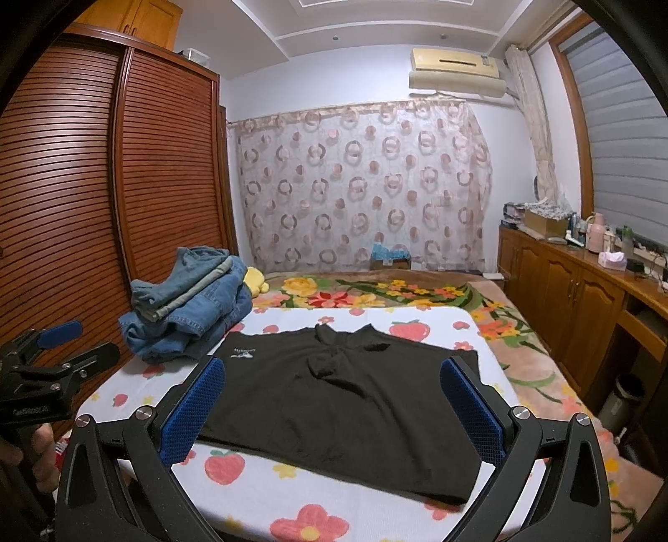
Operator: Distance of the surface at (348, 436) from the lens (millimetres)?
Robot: 286 millimetres
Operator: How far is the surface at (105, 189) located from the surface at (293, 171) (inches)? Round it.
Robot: 75 inches
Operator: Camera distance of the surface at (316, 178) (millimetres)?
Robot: 2441 millimetres
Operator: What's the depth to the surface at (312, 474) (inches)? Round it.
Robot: 9 inches
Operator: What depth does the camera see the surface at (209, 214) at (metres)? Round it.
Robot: 1.63 metres
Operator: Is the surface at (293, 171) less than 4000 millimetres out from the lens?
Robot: yes
